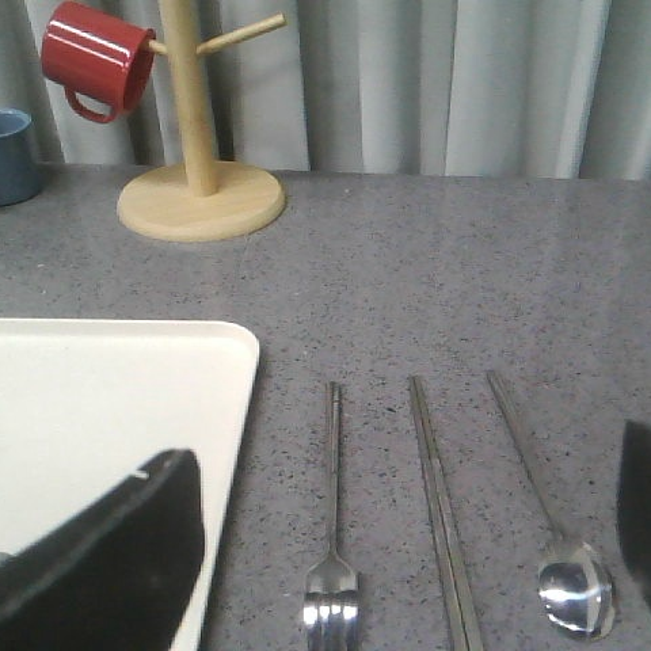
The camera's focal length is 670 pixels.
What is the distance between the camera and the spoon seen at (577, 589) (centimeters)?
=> 32.3 cm
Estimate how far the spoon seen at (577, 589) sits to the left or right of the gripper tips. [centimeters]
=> right by 8.0 cm
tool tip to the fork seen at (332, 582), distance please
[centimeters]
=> 21.7 cm
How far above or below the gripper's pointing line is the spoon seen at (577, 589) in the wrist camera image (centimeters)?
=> down by 16.8 cm
